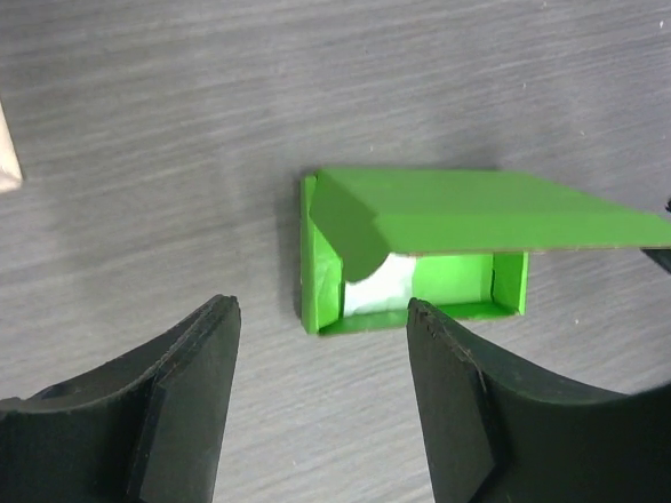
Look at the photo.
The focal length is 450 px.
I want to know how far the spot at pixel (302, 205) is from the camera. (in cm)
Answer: 23.7
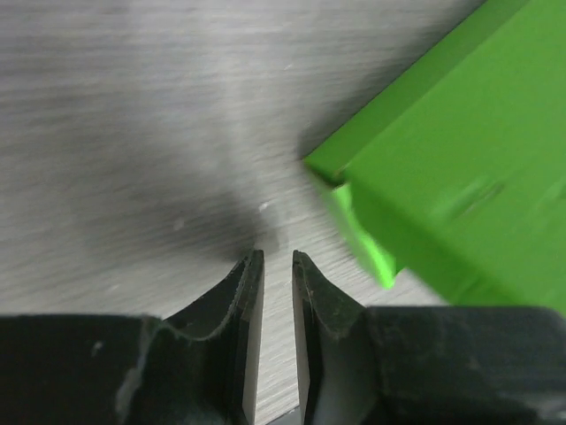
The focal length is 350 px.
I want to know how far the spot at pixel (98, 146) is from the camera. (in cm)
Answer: 9.9
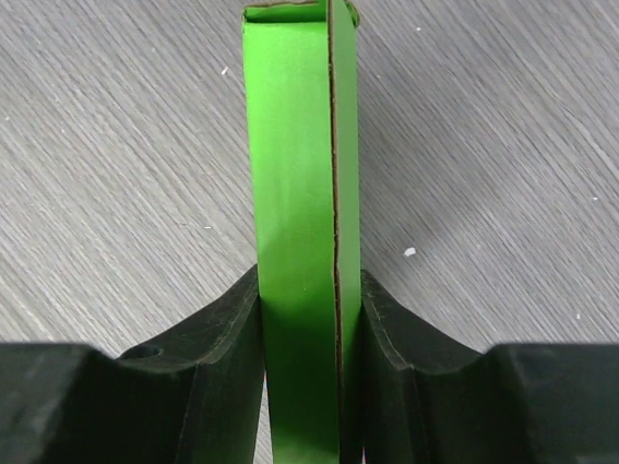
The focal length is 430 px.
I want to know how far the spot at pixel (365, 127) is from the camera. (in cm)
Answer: 18.4
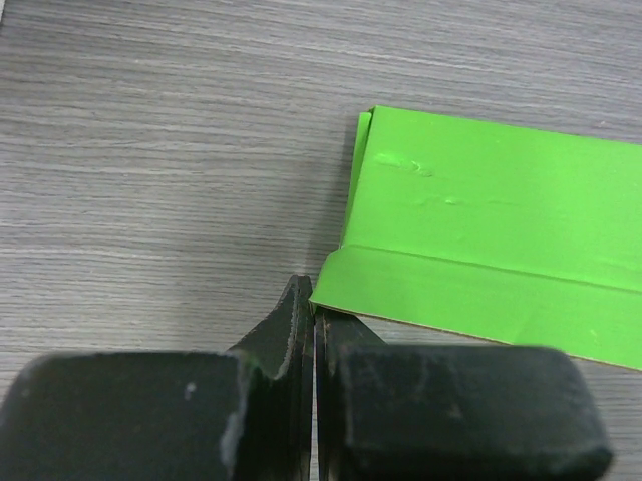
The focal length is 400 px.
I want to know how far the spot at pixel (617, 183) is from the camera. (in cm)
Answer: 14.9
